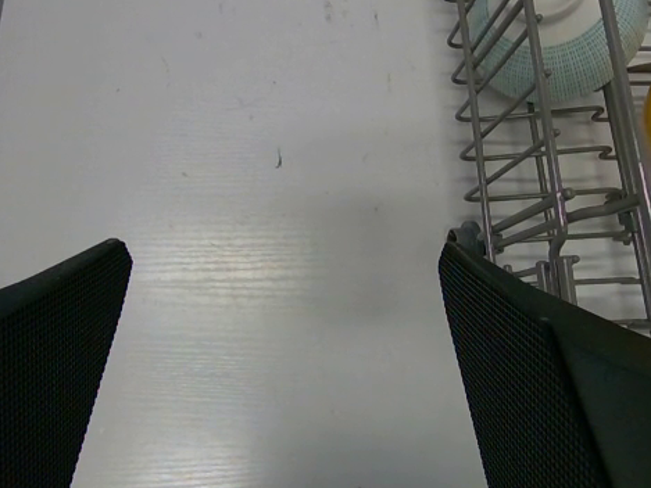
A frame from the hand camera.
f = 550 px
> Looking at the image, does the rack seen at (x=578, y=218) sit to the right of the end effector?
Yes
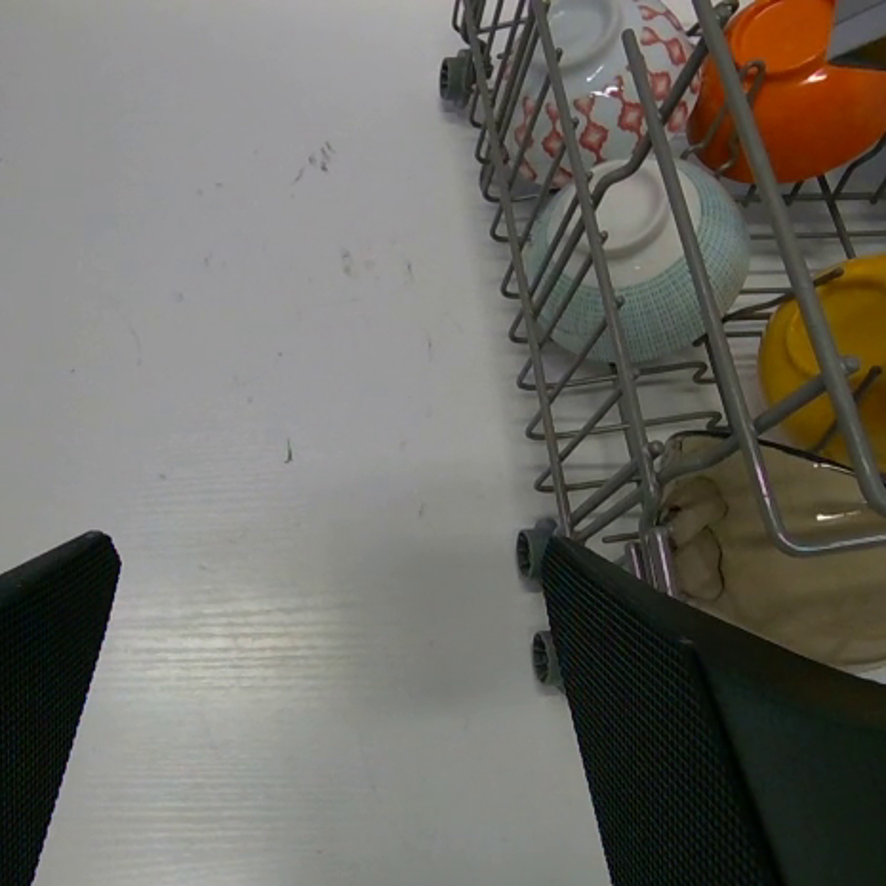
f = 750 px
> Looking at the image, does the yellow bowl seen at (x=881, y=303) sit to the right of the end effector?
Yes
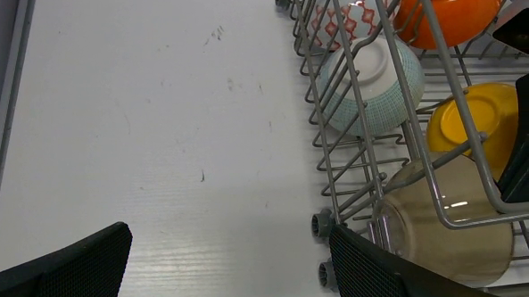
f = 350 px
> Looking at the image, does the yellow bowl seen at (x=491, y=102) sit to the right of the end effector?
Yes
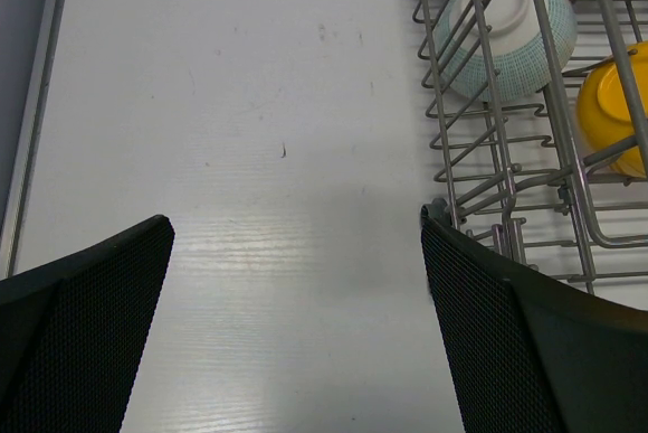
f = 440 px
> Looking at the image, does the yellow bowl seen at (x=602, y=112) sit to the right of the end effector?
Yes
